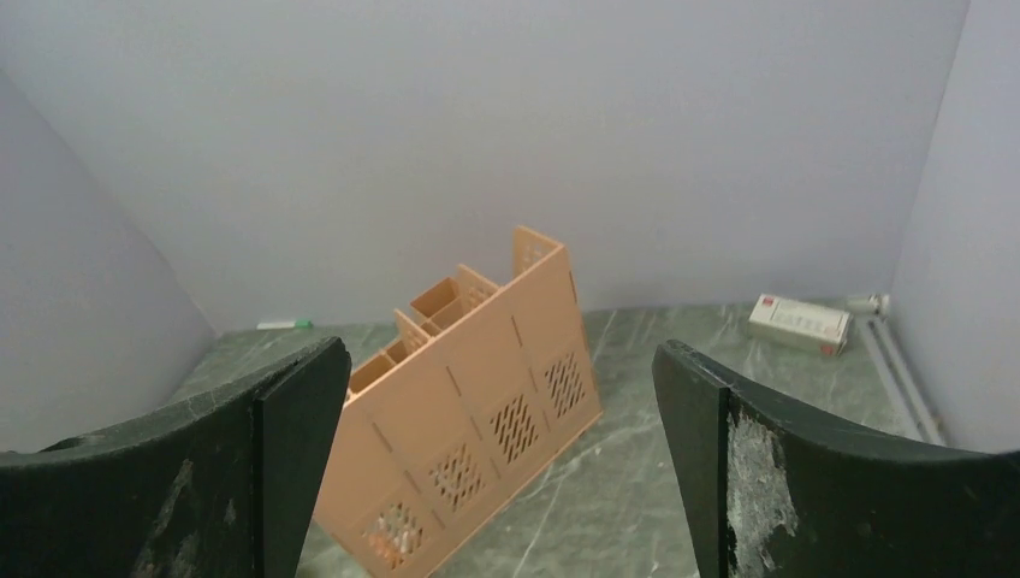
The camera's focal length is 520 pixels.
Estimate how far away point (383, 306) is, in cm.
93.4
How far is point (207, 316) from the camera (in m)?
1.048
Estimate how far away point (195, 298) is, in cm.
102.3
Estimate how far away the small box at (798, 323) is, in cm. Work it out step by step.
True size ≈ 6.2 cm
Opposite edges: (793, 346), (804, 302)
Size in pixels = sqrt((804 - 793)^2 + (346 - 302)^2) = 45 px
Distance = focal length * true size / size in pixels = 520 * 6.2 / 45 = 71.6 cm
